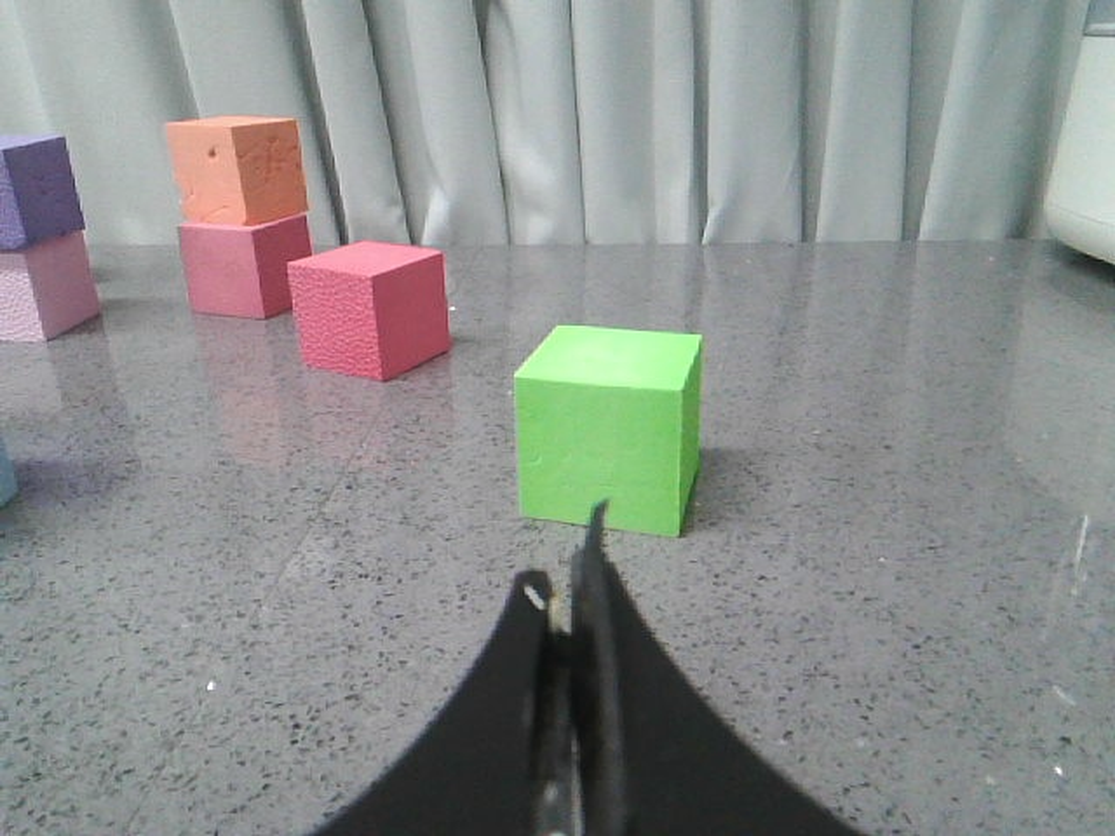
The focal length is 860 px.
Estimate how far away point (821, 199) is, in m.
0.743
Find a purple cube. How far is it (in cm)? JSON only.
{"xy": [40, 208], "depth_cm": 51.6}
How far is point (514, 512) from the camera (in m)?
0.335
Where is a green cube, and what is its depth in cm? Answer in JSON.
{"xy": [605, 396], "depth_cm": 30.0}
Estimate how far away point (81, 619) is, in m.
0.279
